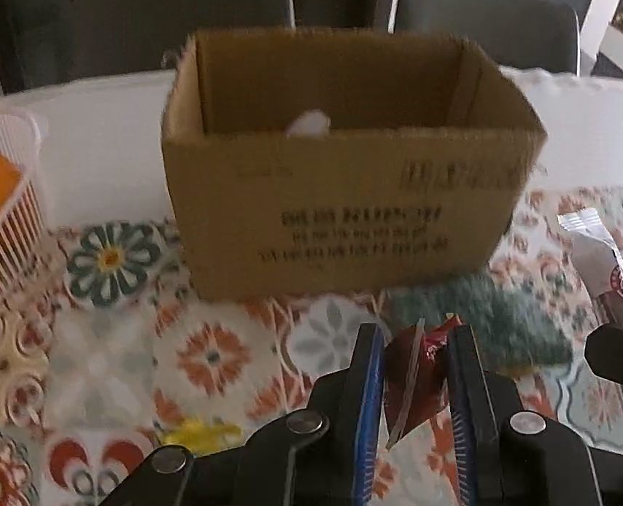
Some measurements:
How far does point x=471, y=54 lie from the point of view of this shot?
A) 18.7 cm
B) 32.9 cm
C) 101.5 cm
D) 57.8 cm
B

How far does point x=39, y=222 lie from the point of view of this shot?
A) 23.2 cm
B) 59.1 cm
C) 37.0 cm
C

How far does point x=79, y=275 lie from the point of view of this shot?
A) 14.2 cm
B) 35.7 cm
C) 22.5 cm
B

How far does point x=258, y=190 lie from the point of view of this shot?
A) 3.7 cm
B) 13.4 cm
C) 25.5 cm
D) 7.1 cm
C

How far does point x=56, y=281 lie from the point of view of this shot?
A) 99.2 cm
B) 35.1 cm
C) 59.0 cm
B

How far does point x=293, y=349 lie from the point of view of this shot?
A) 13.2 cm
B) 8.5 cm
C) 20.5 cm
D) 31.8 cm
D

